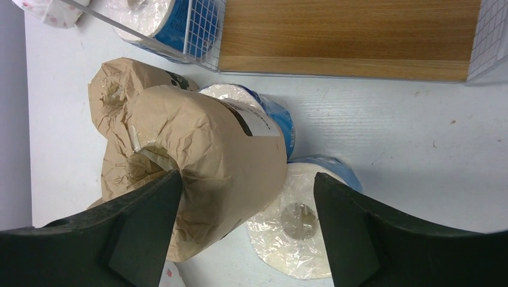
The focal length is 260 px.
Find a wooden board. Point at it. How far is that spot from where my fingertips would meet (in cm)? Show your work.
Where the fingertips would meet: at (246, 175), depth ~ 14.9 cm
Wooden board: at (402, 39), depth ~ 27.8 cm
Ahead = object depth - fingertip depth = 27.8 - 14.9 = 12.9 cm
Right of the fingertips ~ 16.6 cm
Down from the fingertips ~ -13.1 cm
Distance = sqrt(ahead**2 + right**2 + down**2) = sqrt(12.9**2 + 16.6**2 + (-13.1)**2) = 24.8 cm
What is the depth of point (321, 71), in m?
0.315
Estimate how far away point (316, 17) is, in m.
0.314
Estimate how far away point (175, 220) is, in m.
0.137
